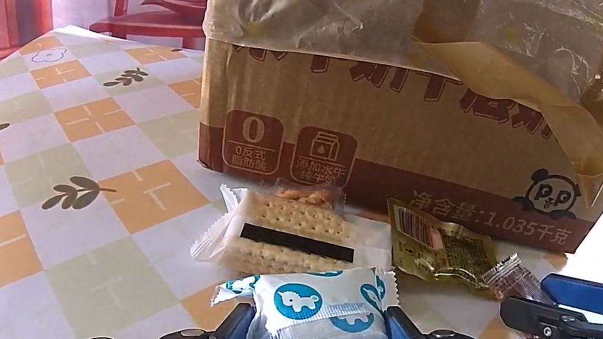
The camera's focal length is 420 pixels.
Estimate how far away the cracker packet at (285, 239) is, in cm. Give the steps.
Actual size ≈ 9.7 cm
Endpoints: (214, 223), (390, 264)
Apparent size = √((390 − 214)² + (264 − 223)²) = 181 px
Distance = focal length × actual size ÷ apparent size = 420 × 9.7 ÷ 181 = 22.5 cm
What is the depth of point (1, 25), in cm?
44.9
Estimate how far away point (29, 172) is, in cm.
24.0
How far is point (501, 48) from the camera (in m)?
0.195
